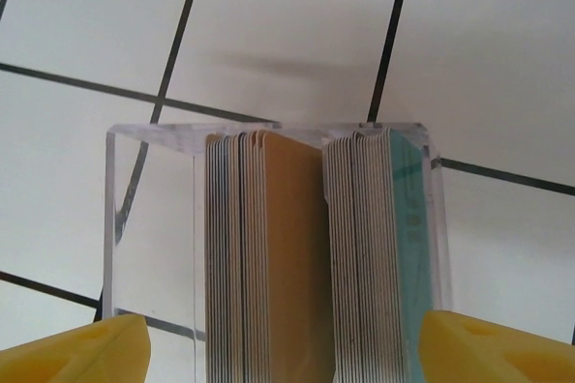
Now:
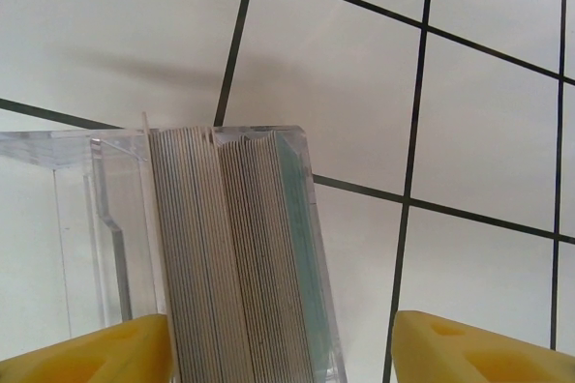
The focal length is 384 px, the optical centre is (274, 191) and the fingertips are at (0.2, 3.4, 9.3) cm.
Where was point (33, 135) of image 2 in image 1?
[178, 128]
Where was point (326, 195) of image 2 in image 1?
[490, 189]
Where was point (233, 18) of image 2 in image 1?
[390, 6]
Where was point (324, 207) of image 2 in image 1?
[488, 202]
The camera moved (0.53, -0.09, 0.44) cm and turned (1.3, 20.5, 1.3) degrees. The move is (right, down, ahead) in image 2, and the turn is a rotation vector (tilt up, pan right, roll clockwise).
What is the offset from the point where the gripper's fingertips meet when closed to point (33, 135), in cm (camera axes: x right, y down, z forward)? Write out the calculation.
In image 1: (178, 128)
Lens distortion: too large to triangulate
Estimated depth ≈ 15.1 cm
Right of the camera = (x - centre x) · depth / focal length = (33 - 274) · 15.1 / 384 = -9.5 cm
Down from the camera = (y - centre y) · depth / focal length = (135 - 191) · 15.1 / 384 = -2.2 cm
Offset = (right, down, depth) - fingertips = (-9.5, -2.2, 15.1) - (0.2, 3.4, 9.3) = (-9.7, -5.6, 5.8) cm
Would the fingertips close on that exact spot? no
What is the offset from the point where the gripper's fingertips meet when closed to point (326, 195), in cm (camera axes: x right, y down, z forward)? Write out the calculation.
In image 1: (490, 189)
Lens distortion: small
Corrected for the turn = (490, 189) rotated by (-1.3, -20.5, -1.3) degrees = (334, 195)
Shift in x = 334 - 326 = 8 px, too small to triangulate
Estimated depth ≈ 18.2 cm
Right of the camera = (x - centre x) · depth / focal length = (326 - 274) · 18.2 / 384 = 2.5 cm
Down from the camera = (y - centre y) · depth / focal length = (195 - 191) · 18.2 / 384 = 0.2 cm
Offset = (right, down, depth) - fingertips = (2.5, 0.2, 18.2) - (0.2, 3.4, 9.3) = (2.3, -3.2, 8.9) cm
Would the fingertips close on that exact spot? no
